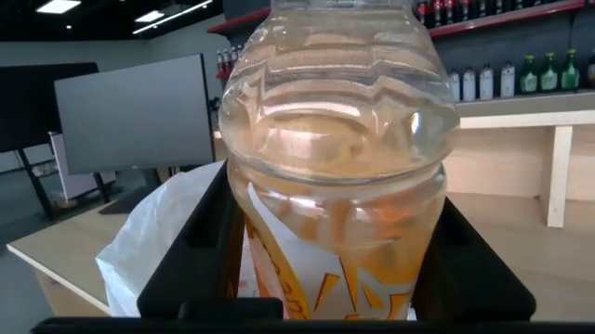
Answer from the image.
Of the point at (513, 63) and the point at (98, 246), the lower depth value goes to the point at (98, 246).
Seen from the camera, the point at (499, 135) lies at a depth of 52.8 cm.
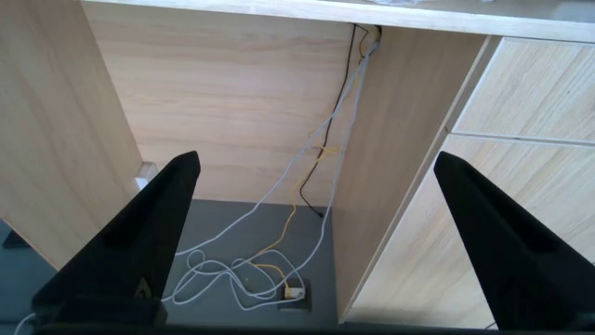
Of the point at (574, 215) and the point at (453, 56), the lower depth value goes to the point at (453, 56).
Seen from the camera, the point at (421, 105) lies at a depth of 48.6 cm.
